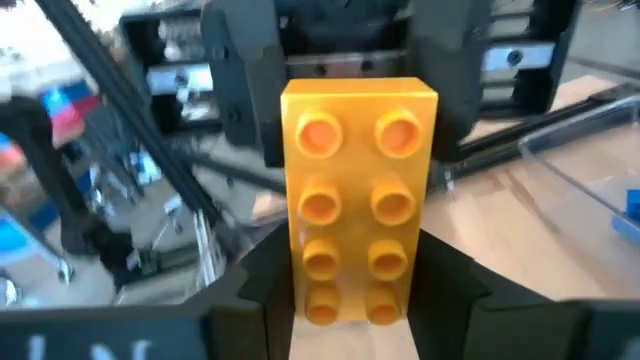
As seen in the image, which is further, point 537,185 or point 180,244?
point 180,244

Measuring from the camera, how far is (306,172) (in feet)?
0.238

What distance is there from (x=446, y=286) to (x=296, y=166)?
0.135ft

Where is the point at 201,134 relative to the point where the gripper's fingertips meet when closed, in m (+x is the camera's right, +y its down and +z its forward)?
(-0.066, -0.039, 0.044)

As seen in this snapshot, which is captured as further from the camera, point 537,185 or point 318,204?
point 537,185

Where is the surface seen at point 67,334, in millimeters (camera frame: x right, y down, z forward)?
(-26, 16, 33)

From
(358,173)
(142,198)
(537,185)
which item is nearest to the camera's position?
(358,173)

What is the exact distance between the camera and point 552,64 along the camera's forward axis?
139 millimetres

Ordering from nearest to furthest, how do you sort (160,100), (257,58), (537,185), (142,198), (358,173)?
(358,173), (257,58), (160,100), (537,185), (142,198)

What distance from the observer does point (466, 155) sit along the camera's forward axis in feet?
1.817

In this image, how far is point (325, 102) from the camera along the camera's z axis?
0.219ft

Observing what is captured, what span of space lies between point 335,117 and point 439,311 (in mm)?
49

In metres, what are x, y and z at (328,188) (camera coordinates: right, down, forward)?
(0.002, 0.002, 0.072)

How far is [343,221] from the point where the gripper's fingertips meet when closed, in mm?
34

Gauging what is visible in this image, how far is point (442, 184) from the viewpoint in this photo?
1.731ft

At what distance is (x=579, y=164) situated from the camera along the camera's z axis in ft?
1.493

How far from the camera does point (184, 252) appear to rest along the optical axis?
2.189ft

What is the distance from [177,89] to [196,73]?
12 mm

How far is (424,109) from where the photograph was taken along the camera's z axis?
67 millimetres

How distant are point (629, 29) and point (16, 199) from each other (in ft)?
16.423

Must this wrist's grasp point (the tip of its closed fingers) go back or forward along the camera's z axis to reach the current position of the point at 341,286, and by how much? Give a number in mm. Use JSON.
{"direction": "back", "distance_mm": 25}

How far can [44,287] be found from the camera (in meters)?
2.756

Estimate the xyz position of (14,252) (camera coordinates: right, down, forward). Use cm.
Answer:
(-251.4, 62.2, 263.9)

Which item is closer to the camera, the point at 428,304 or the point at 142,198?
the point at 428,304

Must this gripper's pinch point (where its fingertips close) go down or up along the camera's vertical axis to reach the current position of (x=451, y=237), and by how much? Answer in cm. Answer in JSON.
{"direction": "down", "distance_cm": 6.4}

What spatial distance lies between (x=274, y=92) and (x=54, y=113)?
4.096 metres

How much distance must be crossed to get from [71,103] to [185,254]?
11.581 feet
